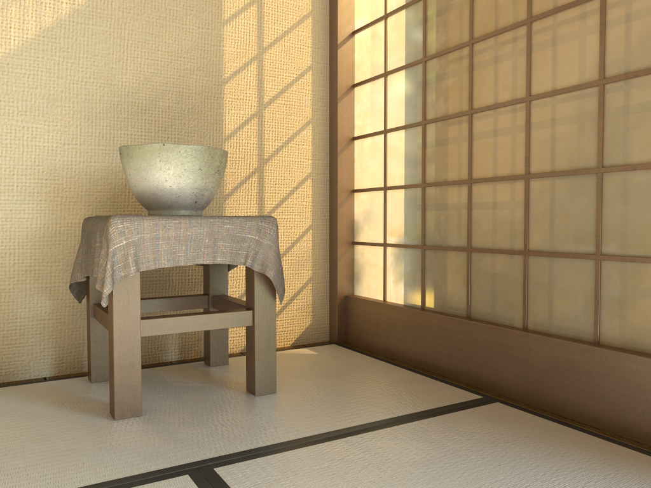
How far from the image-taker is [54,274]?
6.96ft

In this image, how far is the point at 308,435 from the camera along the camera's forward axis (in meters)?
1.51

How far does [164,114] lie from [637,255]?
179 centimetres

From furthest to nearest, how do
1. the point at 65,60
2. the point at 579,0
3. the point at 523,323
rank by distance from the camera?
the point at 65,60 → the point at 523,323 → the point at 579,0

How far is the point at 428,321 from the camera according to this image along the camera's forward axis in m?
2.20

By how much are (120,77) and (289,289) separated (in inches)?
45.4

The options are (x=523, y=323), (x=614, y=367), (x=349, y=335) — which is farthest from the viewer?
(x=349, y=335)

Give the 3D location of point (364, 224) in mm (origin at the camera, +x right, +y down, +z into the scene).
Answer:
(183, -91, 2638)

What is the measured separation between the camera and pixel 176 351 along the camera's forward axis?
7.77 feet

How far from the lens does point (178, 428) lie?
5.13 ft

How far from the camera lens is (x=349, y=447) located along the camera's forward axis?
1.43 metres

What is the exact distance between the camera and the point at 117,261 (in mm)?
1602

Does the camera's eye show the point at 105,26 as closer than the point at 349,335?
Yes

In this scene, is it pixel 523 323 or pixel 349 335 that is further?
pixel 349 335

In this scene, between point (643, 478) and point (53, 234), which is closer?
point (643, 478)

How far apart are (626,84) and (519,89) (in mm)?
368

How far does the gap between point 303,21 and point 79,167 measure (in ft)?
3.98

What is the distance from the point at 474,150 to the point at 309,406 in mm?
1063

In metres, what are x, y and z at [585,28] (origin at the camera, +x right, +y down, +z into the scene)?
(0.76, -0.63, 1.65)

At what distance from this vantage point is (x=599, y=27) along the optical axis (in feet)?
5.29

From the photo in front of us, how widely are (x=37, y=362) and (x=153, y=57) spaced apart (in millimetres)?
1268

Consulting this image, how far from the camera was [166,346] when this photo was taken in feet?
7.70

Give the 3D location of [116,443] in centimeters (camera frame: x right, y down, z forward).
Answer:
(-54, 52, 146)
